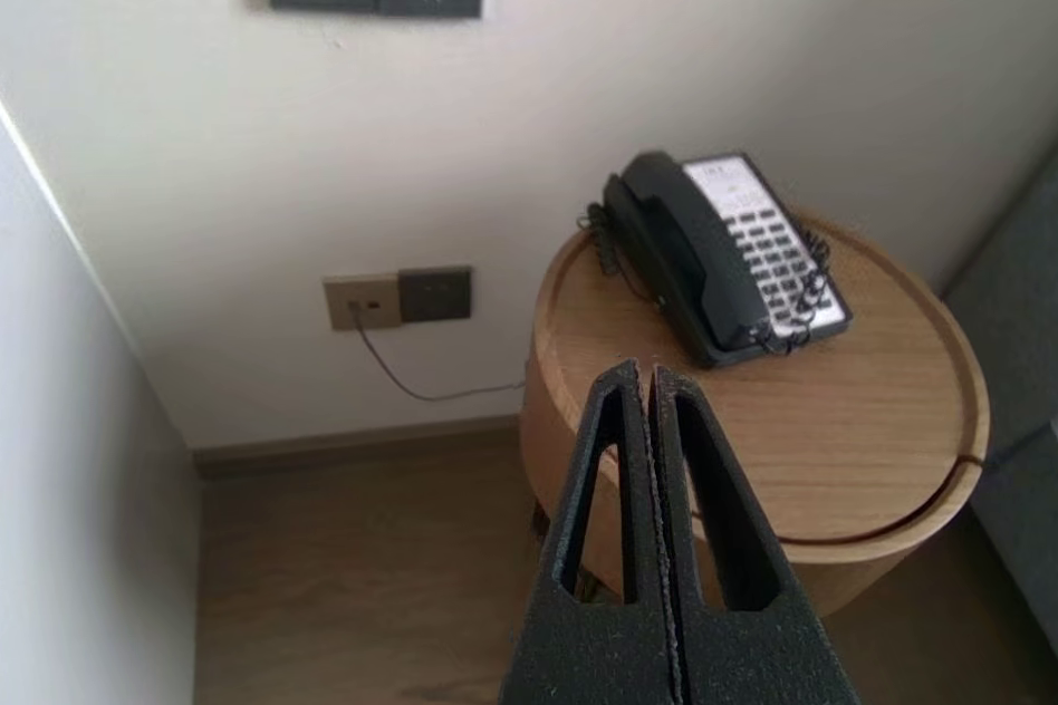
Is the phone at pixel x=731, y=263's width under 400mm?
yes
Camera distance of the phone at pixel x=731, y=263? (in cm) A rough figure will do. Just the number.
59
